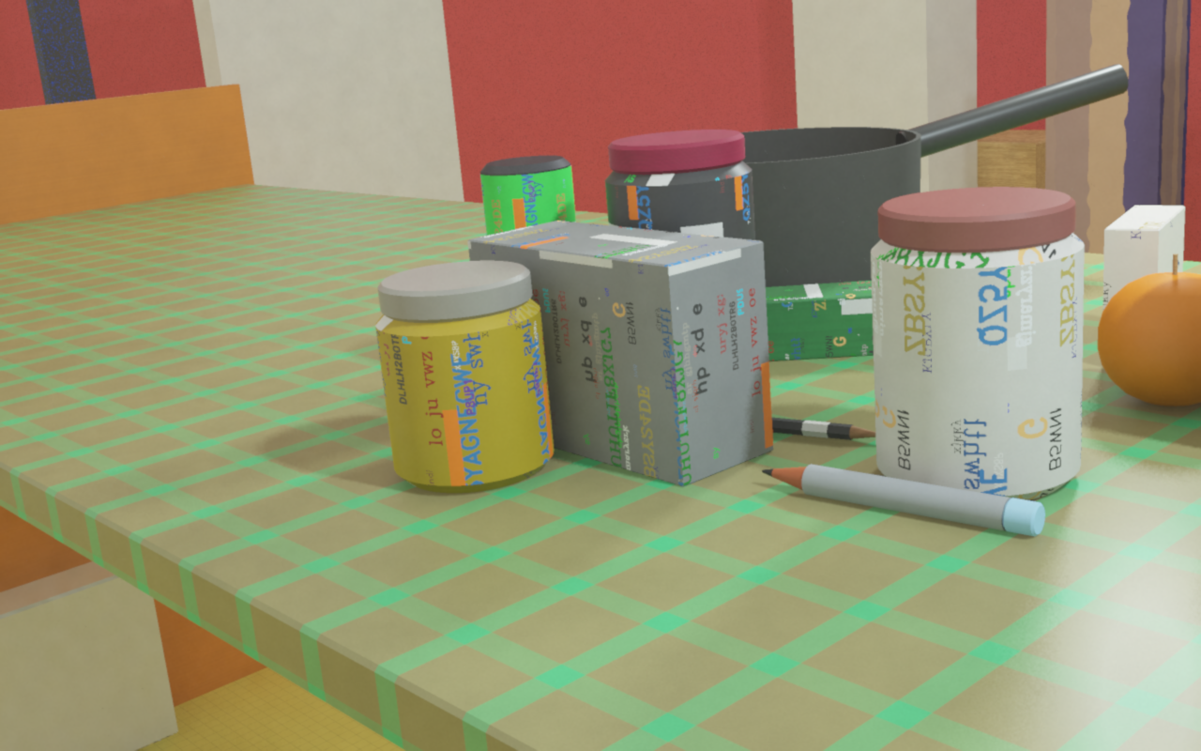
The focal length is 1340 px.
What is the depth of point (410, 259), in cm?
126.7
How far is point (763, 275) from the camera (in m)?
0.63
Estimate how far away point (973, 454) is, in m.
0.56
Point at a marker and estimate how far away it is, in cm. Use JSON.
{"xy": [917, 498], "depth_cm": 55.7}
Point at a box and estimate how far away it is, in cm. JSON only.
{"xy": [649, 344], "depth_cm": 61.3}
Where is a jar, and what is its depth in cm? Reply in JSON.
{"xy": [464, 375], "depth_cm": 61.5}
